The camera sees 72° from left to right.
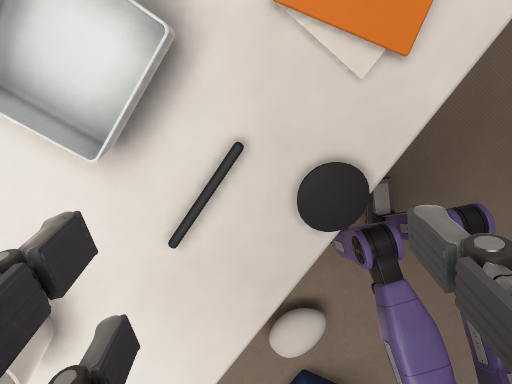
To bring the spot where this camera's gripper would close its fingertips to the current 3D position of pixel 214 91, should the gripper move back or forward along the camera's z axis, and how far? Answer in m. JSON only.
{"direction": "forward", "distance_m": 0.217}

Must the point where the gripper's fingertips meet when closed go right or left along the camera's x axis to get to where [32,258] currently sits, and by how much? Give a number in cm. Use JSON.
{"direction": "left", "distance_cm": 7.3}

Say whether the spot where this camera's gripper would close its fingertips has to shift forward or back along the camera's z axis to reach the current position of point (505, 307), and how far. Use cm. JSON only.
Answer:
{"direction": "back", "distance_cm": 6.2}

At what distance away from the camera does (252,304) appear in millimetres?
472

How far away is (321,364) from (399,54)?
4.849 ft

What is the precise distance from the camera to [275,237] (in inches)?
17.30

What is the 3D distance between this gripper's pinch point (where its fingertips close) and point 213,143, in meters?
0.254

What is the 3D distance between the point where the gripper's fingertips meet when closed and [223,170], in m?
0.244

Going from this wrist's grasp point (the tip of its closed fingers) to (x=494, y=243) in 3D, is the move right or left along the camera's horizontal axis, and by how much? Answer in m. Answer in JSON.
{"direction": "right", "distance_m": 0.075}

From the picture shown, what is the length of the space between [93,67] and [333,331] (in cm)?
142.7

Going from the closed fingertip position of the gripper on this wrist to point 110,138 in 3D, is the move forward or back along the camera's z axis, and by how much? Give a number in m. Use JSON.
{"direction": "forward", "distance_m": 0.163}

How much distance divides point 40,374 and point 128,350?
42.4cm

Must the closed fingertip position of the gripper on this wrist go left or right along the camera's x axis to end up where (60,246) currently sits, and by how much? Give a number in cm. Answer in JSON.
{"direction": "left", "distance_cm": 7.0}

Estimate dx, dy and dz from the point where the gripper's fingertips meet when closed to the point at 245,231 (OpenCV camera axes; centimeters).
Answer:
(-1.3, 2.0, 28.0)

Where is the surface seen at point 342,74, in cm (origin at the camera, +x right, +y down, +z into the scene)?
(9.3, -12.6, 37.9)

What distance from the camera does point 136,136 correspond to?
0.375 metres

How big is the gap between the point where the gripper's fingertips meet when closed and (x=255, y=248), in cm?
29.3

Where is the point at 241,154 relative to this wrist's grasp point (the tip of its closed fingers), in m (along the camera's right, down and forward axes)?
(-0.016, -0.070, 0.244)

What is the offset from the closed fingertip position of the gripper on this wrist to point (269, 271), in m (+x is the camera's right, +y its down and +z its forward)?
(0.017, 0.075, 0.305)

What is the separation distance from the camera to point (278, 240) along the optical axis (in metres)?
0.442
